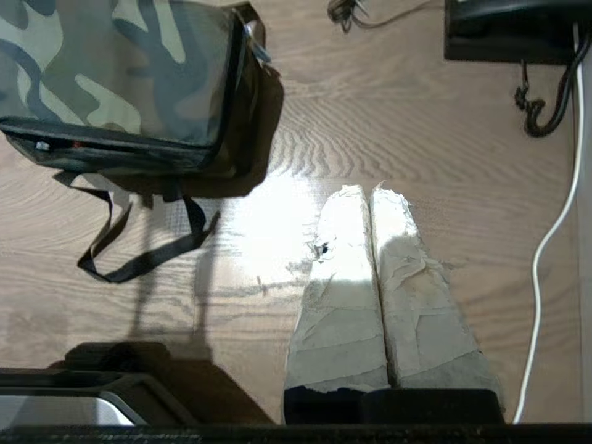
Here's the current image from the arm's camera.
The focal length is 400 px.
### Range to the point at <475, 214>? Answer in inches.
23.8 inches or so.

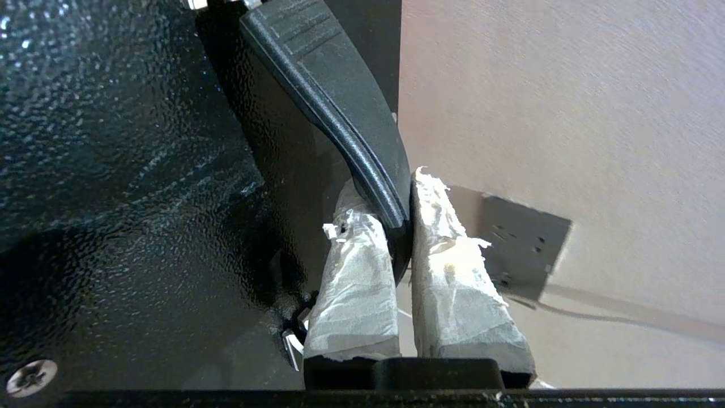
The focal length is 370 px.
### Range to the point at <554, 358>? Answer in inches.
21.0 inches or so.

